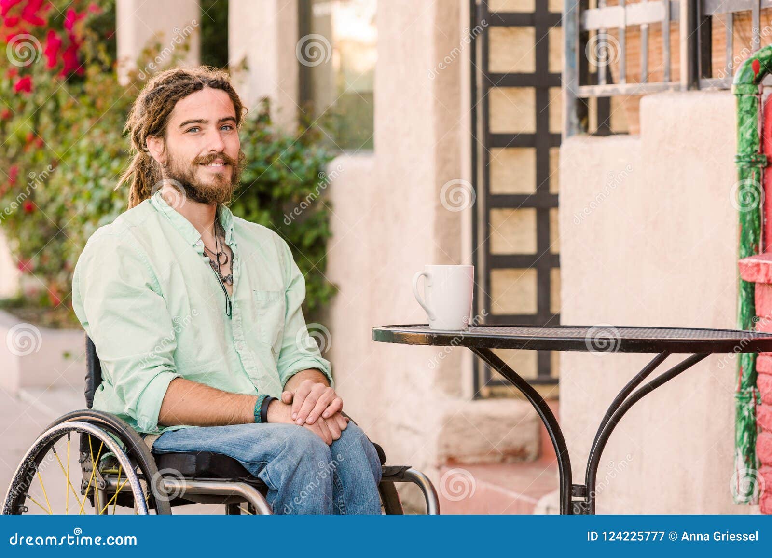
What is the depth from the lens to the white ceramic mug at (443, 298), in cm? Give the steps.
Edge pixels: (443, 264), (444, 331)
Physical size across the view ≈ 15.7 cm
Apparent size = sqrt((444 - 443)^2 + (331 - 264)^2) = 67 px
Focal length ≈ 2390 px
Distance = focal length * physical size / apparent size = 2390 * 15.7 / 67 = 560.0 cm
